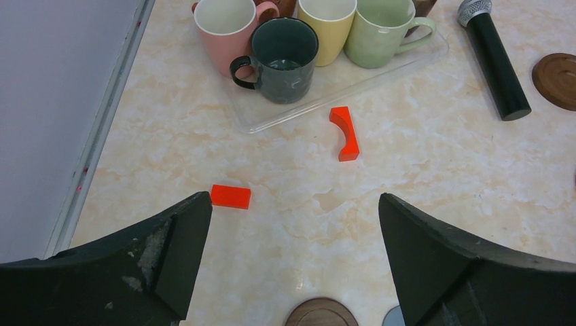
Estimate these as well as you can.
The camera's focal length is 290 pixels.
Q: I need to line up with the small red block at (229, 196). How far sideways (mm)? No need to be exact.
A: Best guess: 83 millimetres left.
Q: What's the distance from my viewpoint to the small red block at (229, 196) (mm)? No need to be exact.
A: Depth: 382 millimetres.
